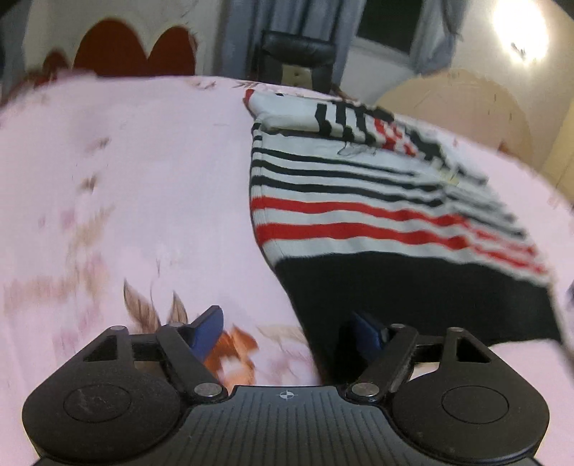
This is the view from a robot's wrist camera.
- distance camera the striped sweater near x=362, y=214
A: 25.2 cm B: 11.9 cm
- A: 25.2 cm
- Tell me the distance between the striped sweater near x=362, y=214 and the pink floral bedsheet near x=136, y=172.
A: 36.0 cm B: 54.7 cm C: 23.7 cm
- C: 23.7 cm
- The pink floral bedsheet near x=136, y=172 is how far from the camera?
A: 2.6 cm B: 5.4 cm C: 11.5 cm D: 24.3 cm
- D: 24.3 cm
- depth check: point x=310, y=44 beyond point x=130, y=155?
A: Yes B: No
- A: Yes
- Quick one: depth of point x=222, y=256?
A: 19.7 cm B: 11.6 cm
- A: 19.7 cm
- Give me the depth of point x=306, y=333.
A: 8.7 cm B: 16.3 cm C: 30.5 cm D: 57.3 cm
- B: 16.3 cm
